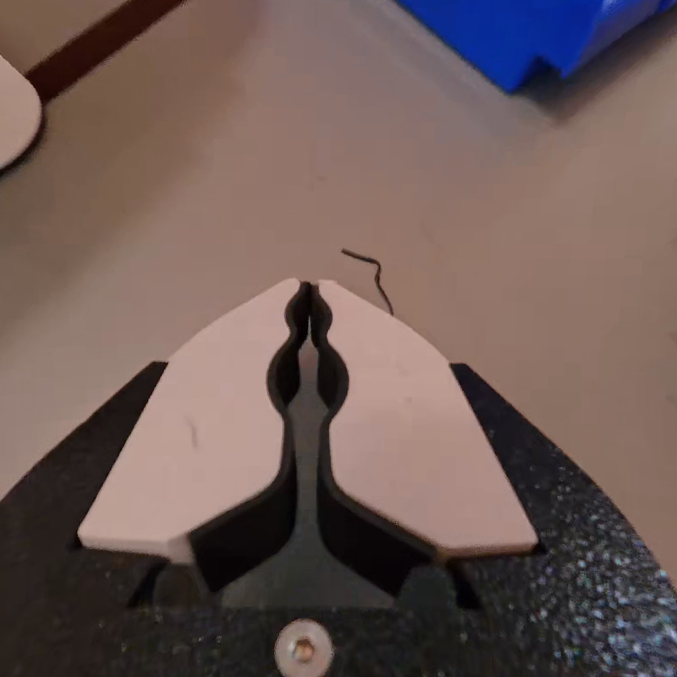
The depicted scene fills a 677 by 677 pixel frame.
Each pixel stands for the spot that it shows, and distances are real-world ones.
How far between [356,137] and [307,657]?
0.19 meters

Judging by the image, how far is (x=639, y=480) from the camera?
0.545ft

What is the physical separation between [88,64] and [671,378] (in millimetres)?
267

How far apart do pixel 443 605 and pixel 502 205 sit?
0.17 m

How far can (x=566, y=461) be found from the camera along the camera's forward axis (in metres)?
0.08

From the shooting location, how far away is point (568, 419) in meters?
0.17

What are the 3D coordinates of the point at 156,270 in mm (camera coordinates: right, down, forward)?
(-69, -26, 174)

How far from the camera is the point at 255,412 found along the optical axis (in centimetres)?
8.3

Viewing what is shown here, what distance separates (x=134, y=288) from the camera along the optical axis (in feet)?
0.56

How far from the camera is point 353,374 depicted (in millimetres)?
92

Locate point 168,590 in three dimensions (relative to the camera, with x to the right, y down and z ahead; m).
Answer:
(-0.021, 0.030, 0.057)

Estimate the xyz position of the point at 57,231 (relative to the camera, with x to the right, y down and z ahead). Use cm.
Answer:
(-10.9, -4.2, 17.5)

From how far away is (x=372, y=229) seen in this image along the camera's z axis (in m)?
0.19

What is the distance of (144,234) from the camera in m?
0.18

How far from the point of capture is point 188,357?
0.308ft
